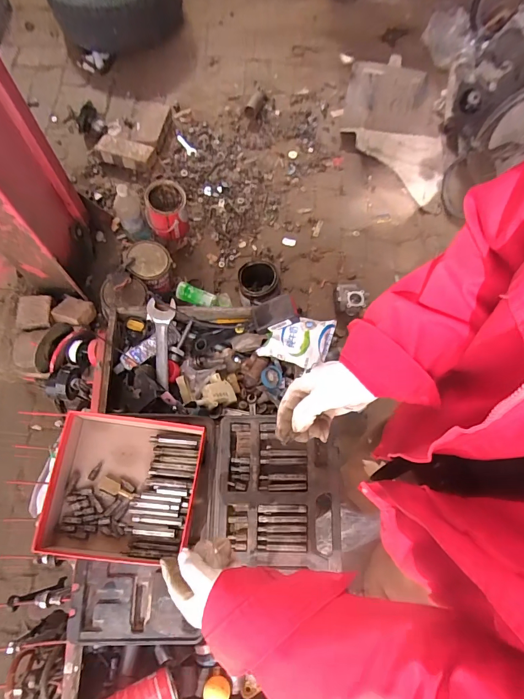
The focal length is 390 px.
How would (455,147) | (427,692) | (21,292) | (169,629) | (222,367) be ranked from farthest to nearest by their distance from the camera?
(455,147), (21,292), (222,367), (169,629), (427,692)

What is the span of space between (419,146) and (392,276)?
0.616 metres

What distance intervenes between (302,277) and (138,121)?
88.9 cm

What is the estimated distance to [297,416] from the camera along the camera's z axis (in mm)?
449

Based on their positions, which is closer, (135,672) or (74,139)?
(135,672)

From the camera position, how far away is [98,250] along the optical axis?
4.929 ft

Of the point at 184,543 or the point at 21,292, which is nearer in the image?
the point at 184,543

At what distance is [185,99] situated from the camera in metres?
1.763

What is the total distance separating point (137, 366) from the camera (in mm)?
715

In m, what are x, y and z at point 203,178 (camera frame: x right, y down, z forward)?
(-0.225, -0.643, 1.679)

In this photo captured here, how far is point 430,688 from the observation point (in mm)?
249

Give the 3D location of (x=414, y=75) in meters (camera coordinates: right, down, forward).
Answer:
(0.670, -1.151, 1.881)

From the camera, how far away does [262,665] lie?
0.962 feet

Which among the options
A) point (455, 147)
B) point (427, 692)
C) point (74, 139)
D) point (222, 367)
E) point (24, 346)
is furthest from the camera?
point (455, 147)

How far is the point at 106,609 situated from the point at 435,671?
460 mm

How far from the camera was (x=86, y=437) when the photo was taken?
592 millimetres

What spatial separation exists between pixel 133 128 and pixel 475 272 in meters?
1.685

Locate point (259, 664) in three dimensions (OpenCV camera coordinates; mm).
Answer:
(-2, 275, 294)

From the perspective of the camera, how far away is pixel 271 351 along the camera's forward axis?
70.2cm

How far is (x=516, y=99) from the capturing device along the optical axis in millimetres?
1496

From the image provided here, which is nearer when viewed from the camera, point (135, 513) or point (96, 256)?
point (135, 513)

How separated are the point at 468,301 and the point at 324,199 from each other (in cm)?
142.4

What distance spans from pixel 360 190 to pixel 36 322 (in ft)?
4.444
